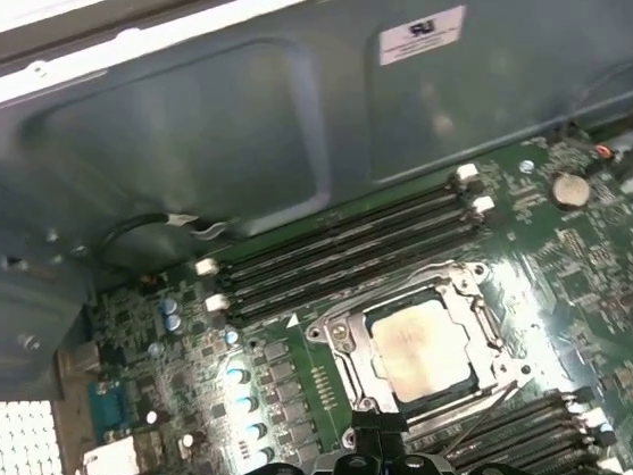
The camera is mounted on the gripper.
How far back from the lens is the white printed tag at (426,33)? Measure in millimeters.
Roughly 156 mm.
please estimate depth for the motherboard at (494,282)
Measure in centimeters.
It's about 24.4 cm away.
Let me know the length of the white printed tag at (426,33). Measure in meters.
About 0.031 m, I think.
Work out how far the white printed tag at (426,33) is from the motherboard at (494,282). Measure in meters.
I'd say 0.137 m.
